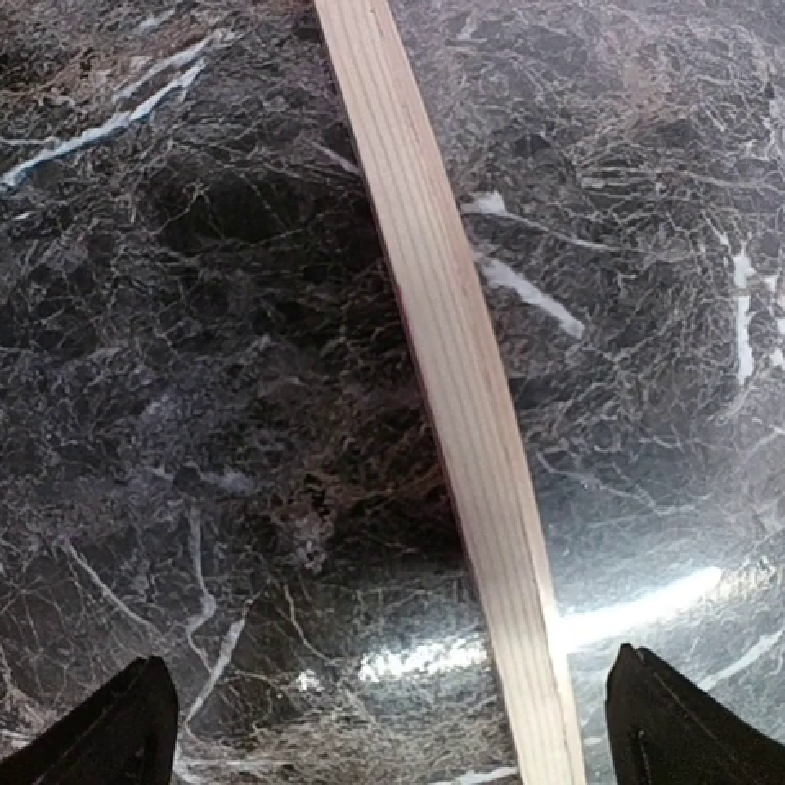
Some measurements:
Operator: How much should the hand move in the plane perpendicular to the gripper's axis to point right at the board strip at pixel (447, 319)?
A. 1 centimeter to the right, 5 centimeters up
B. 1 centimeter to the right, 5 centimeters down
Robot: A
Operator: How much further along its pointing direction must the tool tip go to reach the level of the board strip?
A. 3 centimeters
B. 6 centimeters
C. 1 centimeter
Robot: B
